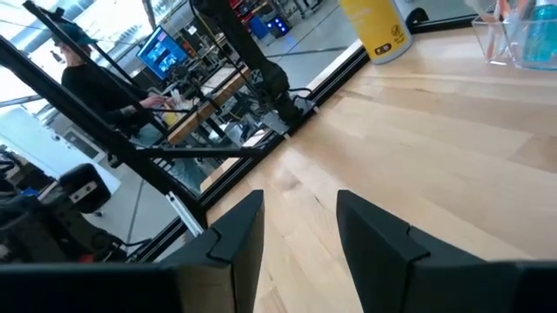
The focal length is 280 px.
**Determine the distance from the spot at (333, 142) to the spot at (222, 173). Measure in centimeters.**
39 cm

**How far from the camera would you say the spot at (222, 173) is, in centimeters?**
85 cm

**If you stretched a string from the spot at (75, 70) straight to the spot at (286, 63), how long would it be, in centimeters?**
337 cm

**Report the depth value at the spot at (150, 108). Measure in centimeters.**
200 cm

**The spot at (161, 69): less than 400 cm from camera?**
yes

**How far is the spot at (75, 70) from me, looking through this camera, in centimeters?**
184 cm

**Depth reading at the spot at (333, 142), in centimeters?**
60 cm

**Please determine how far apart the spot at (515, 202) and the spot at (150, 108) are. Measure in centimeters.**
209 cm

